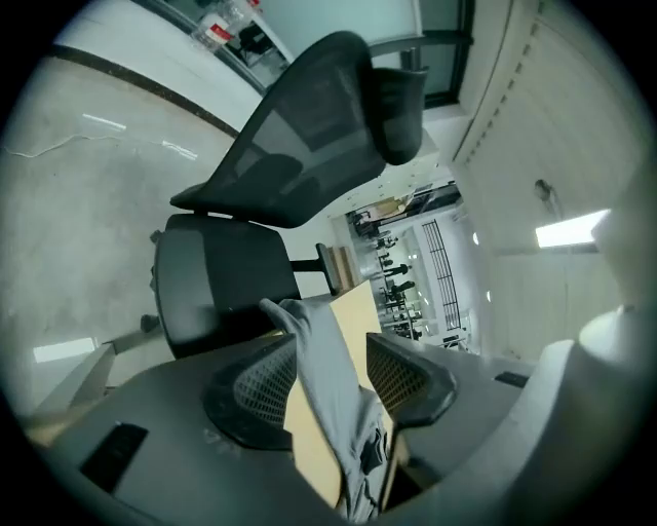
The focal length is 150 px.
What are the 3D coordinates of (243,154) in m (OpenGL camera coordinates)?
(-0.179, 0.218, -0.255)

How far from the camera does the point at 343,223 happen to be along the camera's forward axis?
2.88m

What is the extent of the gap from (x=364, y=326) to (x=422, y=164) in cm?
196.2

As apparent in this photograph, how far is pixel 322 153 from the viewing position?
1.177 feet

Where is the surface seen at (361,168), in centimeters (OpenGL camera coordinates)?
(10.7, 32.6, -49.5)

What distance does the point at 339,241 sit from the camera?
2813 mm

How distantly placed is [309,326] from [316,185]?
0.43 m

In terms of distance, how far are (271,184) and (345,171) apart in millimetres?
244

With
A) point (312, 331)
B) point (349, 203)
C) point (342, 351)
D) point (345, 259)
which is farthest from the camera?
point (345, 259)

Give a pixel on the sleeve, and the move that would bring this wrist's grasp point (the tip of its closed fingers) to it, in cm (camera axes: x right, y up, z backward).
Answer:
[326,371], offset (-1.5, -11.1, -9.4)

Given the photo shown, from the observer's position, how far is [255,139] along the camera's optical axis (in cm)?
23.6

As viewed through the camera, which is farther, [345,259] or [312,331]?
[345,259]

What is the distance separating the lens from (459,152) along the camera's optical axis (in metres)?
1.83

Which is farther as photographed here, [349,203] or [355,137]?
[349,203]

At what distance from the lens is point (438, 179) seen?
2.82 meters

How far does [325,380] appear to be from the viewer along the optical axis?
193 mm

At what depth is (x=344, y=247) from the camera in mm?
2753

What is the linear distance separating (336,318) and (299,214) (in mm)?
425
